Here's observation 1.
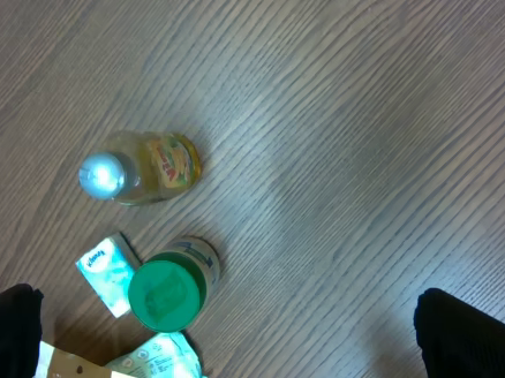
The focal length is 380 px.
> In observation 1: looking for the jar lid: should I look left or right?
Left.
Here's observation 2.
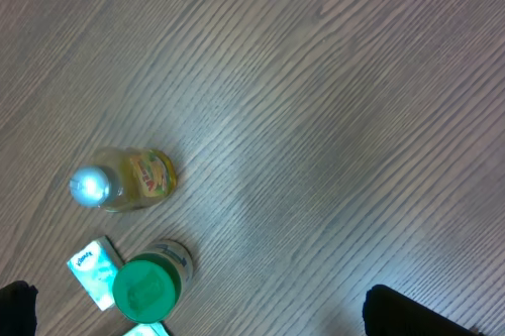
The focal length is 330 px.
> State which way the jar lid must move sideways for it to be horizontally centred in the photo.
Right.
